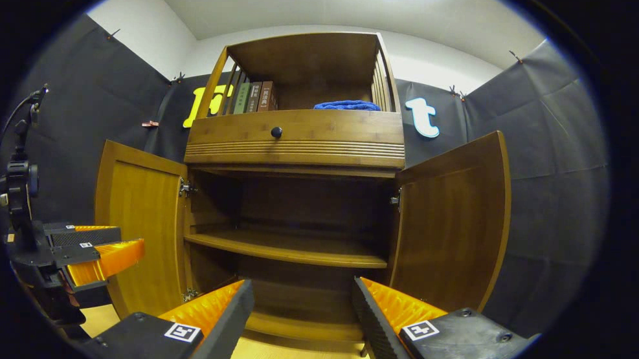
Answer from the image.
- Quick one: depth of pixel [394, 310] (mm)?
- 89 mm
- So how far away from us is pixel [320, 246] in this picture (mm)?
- 589 mm
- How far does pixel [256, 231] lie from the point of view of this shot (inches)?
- 28.6 in
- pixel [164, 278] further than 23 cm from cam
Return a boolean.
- true
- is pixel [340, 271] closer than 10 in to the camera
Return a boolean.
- false
